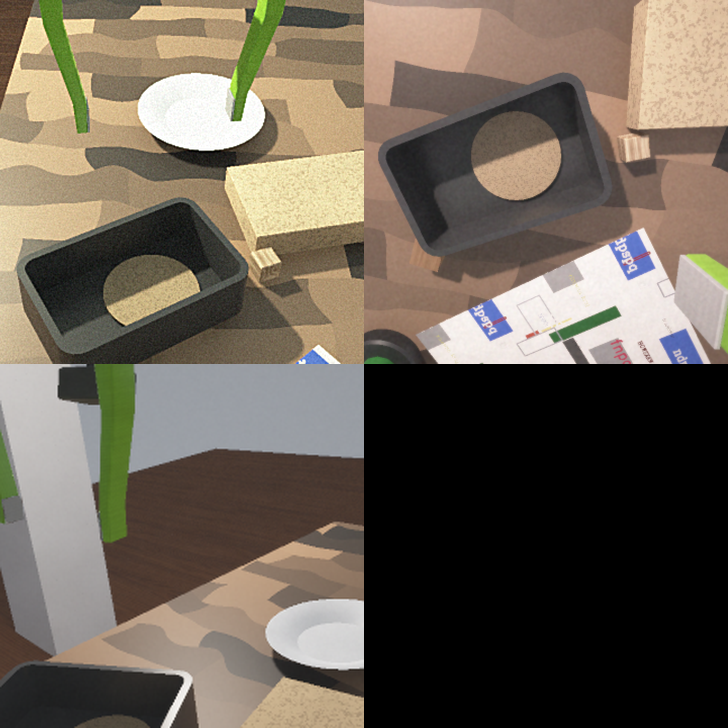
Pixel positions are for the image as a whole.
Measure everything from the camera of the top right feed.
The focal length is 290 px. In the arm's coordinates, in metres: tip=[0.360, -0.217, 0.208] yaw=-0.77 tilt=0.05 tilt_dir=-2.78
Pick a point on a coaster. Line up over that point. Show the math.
Coaster: at (516, 155)
Spot straight below the gripper: (517, 159)
Gap right in the image ≈ -0.002 m
Gap up in the image ≈ 0.004 m
Image right, in the arm's axes = (cos(yaw), sin(yaw)) = (cos(-0.77), sin(-0.77)) = (0.718, -0.696)
Image up, in the arm's axes = (-sin(yaw), cos(yaw)) = (0.696, 0.718)
Move = gap right × image right + gap up × image up = -0.002 × (0.718, -0.696) + 0.004 × (0.696, 0.718) = (0.001, 0.004) m
New position = tip + move = (0.360, -0.217) + (0.001, 0.004) = (0.361, -0.213) m
Length of the move = √(0.001² + 0.004²) = 0.004 m
Lined up to begin with (within 0.02 m)? 0.004 < 0.02, so yes
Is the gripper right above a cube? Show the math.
Cube: at (633, 147)
Spot straight below the gripper: (517, 159)
Gap right in the image ≈ 0.104 m
Gap up in the image ≈ 0.013 m
Image right, in the arm's axes = (cos(yaw), sin(yaw)) = (cos(-0.77), sin(-0.77)) = (0.718, -0.696)
Image up, in the arm's axes = (-sin(yaw), cos(yaw)) = (0.696, 0.718)
Move = gap right × image right + gap up × image up = 0.104 × (0.718, -0.696) + 0.013 × (0.696, 0.718) = (0.084, -0.063) m
New position = tip + move = (0.360, -0.217) + (0.084, -0.063) = (0.444, -0.280) m
Length of the move = √(0.084² + (-0.063)²) = 0.105 m
Lined up (within 0.02 m)? 0.105 ≥ 0.02, so no
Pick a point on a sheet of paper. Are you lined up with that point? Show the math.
Sheet of paper: at (577, 317)
Spot straight below the gripper: (517, 159)
Gap right in the image ≈ 0.069 m
Gap up in the image ≈ -0.191 m
Image right, in the arm's axes = (cos(yaw), sin(yaw)) = (cos(-0.77), sin(-0.77)) = (0.718, -0.696)
Image up, in the arm's axes = (-sin(yaw), cos(yaw)) = (0.696, 0.718)
Move = gap right × image right + gap up × image up = 0.069 × (0.718, -0.696) + (-0.191) × (0.696, 0.718) = (-0.083, -0.185) m
New position = tip + move = (0.360, -0.217) + (-0.083, -0.185) = (0.277, -0.402) m
Length of the move = √((-0.083)² + (-0.185)²) = 0.203 m
Lined up (within 0.02 m)? 0.203 ≥ 0.02, so no
